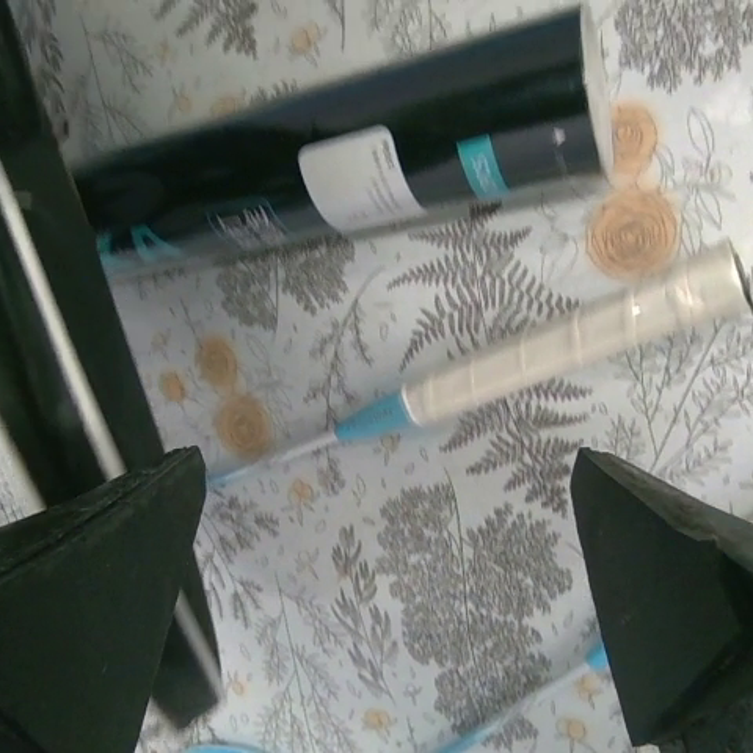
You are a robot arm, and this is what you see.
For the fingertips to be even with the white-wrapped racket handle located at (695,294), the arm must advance 0.116 meters.
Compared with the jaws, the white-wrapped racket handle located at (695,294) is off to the right.
